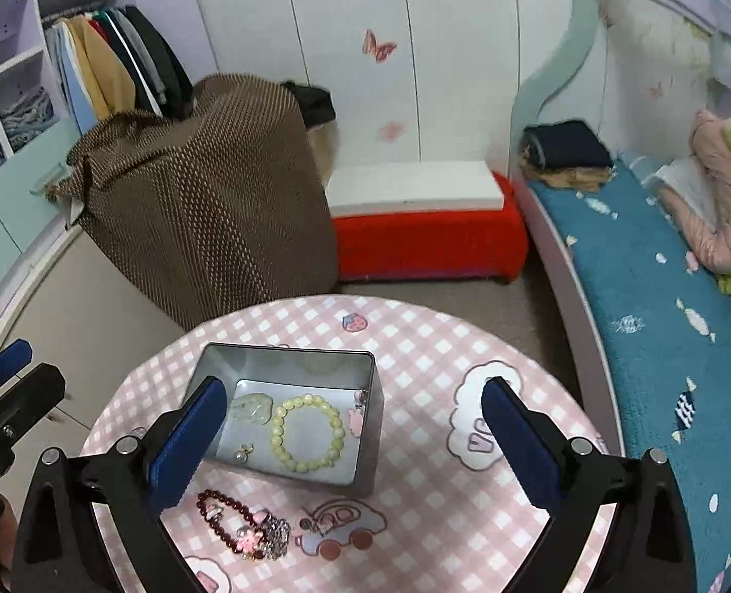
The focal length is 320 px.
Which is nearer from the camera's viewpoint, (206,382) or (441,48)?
(206,382)

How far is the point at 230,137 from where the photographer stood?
0.563 m

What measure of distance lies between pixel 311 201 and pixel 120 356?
750 millimetres

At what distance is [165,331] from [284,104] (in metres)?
0.820

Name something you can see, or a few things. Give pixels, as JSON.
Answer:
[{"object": "metal tin", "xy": [369, 450]}]

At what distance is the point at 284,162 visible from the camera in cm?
75.2

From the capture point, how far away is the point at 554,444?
0.067 m

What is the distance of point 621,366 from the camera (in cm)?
48.8

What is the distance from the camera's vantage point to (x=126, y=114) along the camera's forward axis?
24.94 inches

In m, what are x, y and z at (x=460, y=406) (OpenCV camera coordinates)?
(0.080, 0.091, 0.245)

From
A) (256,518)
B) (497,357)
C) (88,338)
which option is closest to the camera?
(256,518)

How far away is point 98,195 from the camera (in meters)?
0.548

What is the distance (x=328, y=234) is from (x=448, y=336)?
2.630 ft

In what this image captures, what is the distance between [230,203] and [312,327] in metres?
0.399

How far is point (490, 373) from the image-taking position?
0.848 feet

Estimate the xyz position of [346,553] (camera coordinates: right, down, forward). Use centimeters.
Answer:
(-1.2, 19.0, 17.7)

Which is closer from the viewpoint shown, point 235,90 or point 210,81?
point 235,90

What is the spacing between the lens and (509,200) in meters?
1.033
